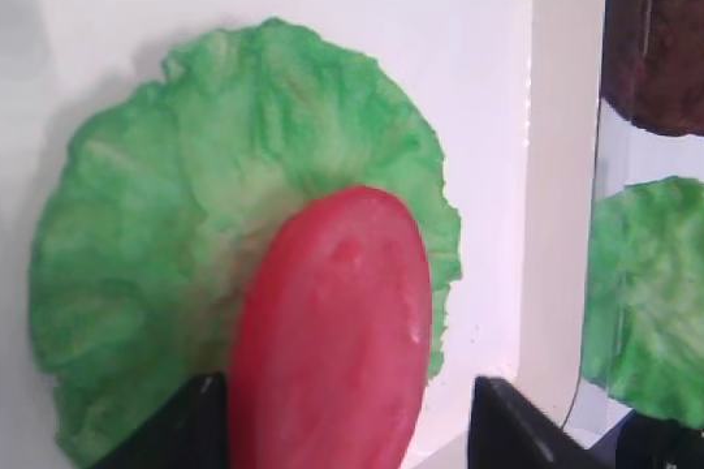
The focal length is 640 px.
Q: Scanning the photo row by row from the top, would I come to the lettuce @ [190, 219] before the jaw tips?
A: yes
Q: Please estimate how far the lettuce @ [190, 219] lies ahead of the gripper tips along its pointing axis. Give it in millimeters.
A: 21
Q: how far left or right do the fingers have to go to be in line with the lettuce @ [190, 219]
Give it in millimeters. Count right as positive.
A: -32
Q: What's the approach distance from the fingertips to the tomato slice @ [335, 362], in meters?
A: 0.009
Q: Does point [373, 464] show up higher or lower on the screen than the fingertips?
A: lower
